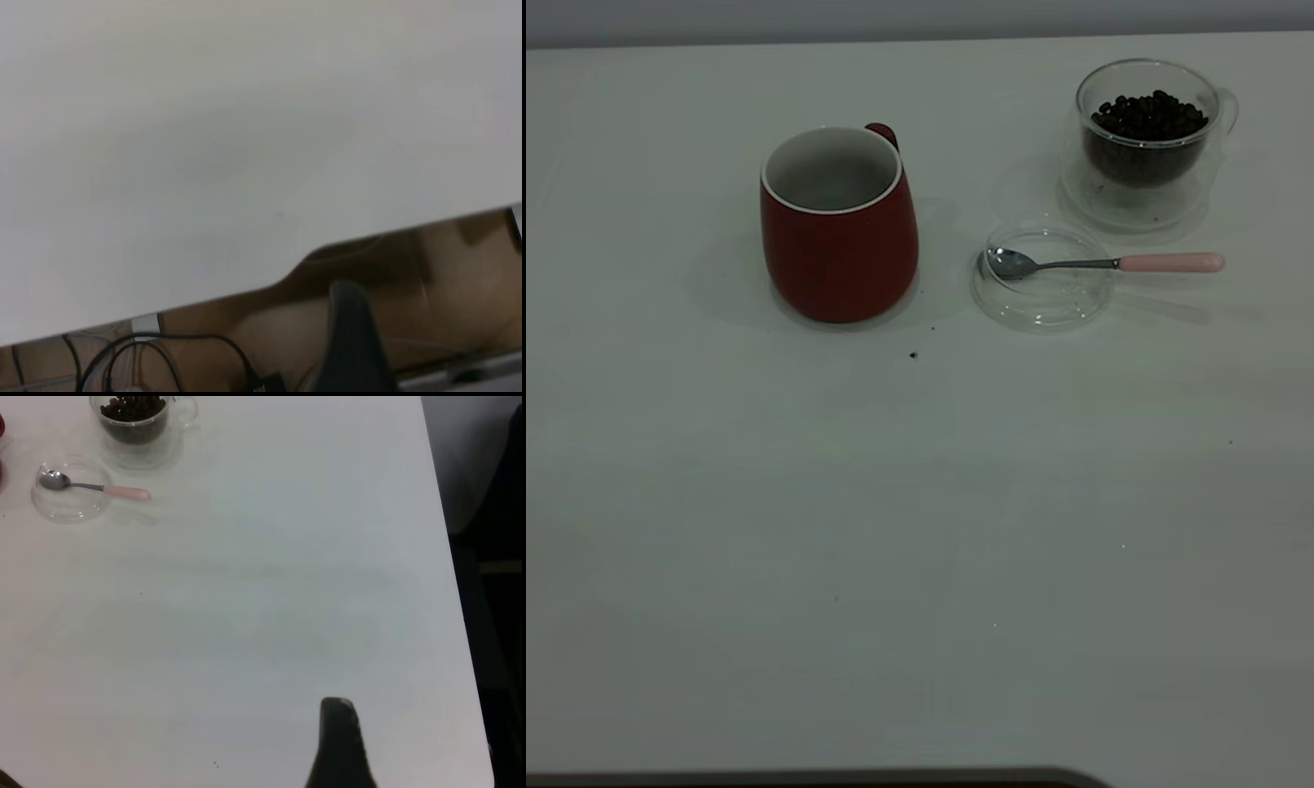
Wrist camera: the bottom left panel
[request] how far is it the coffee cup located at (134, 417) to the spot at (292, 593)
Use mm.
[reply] 264 mm
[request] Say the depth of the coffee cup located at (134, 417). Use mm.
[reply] 555 mm
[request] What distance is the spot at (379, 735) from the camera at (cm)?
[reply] 44.8 cm
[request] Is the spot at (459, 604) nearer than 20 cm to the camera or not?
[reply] nope
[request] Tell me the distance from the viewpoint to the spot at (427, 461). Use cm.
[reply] 61.2 cm
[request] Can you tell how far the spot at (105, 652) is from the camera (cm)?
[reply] 47.1 cm
